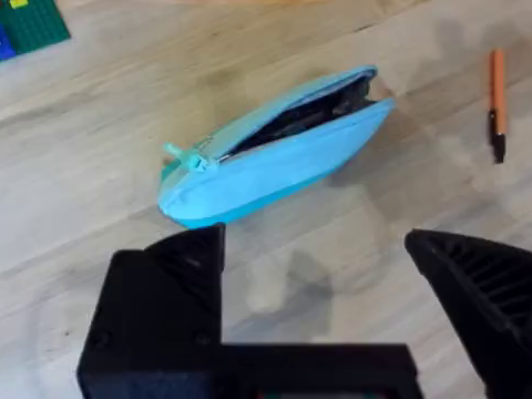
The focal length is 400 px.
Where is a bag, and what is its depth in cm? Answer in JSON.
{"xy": [280, 147], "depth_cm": 32.3}
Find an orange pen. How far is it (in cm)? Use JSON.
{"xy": [498, 103], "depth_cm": 46.9}
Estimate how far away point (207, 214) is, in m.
0.366
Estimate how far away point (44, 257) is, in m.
0.368
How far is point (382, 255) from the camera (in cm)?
41.7
